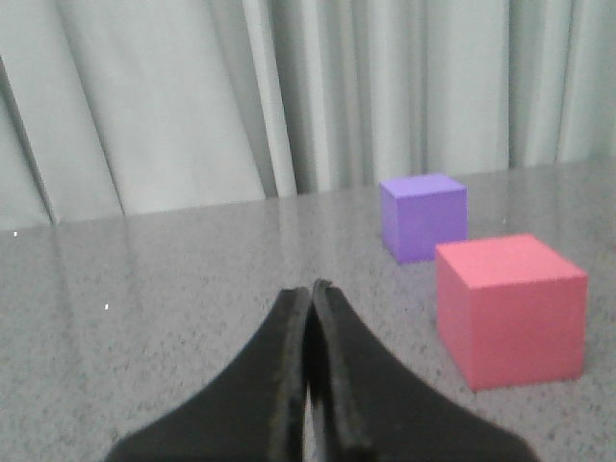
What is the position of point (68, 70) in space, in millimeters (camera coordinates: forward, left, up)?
(590, 297, 172)

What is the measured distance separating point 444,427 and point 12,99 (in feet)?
2.26

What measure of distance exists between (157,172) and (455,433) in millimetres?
637

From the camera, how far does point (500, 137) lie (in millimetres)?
667

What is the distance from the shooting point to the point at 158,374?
0.957ft

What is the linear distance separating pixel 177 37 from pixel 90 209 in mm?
259

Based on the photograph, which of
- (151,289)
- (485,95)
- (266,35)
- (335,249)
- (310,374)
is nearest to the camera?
(310,374)

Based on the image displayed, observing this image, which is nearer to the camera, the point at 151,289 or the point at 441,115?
the point at 151,289

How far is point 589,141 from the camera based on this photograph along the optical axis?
0.68m

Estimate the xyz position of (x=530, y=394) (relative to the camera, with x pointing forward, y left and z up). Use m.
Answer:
(0.244, -0.114, -0.095)

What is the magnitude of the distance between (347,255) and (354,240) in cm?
3.9

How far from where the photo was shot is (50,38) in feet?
1.88

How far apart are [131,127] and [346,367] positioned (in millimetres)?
621

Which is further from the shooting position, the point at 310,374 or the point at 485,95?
the point at 485,95

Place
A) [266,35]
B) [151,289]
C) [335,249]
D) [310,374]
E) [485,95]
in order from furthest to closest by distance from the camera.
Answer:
[485,95] > [266,35] > [335,249] > [151,289] > [310,374]

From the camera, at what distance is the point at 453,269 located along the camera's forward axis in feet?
0.85

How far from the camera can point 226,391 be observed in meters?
0.07

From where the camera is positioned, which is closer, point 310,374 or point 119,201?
point 310,374

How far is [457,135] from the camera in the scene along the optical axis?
0.67m

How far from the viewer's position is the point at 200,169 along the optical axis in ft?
2.14

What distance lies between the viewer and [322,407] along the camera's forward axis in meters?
0.09

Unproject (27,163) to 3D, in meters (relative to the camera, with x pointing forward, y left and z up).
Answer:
(0.625, 0.369, 0.061)

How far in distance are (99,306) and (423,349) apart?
0.26 m
